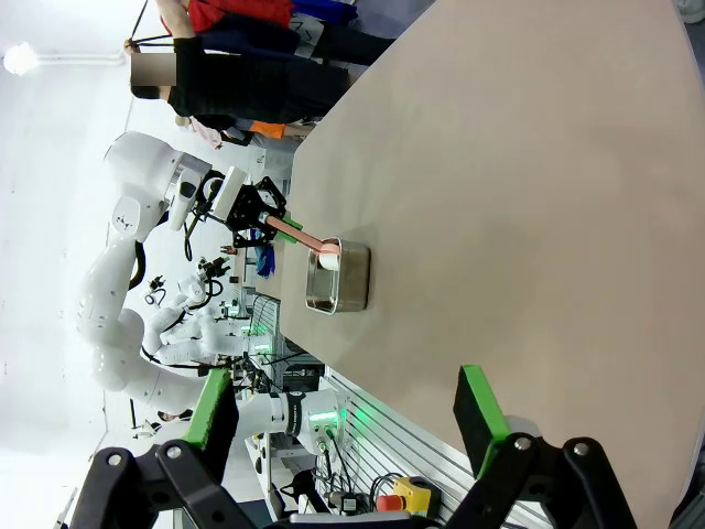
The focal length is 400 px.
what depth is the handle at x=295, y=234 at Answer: 674 mm
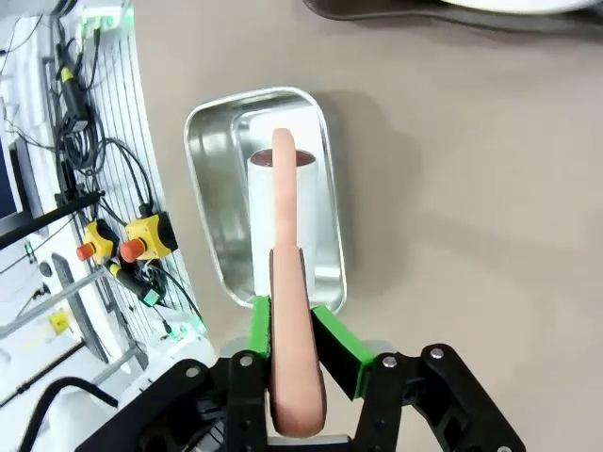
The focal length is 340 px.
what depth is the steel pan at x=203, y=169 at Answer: 288 mm
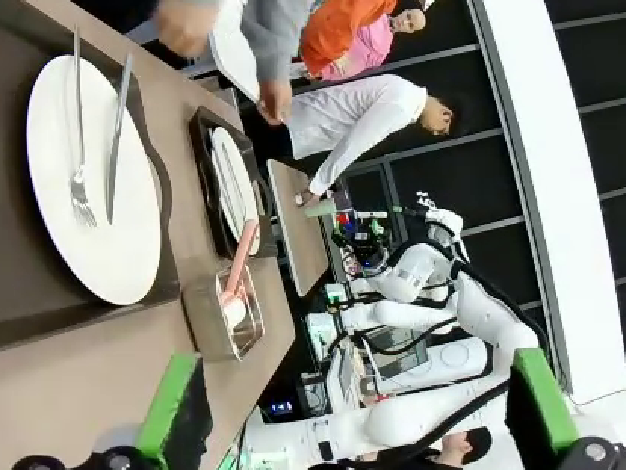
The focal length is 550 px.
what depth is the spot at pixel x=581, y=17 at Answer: 4234 mm
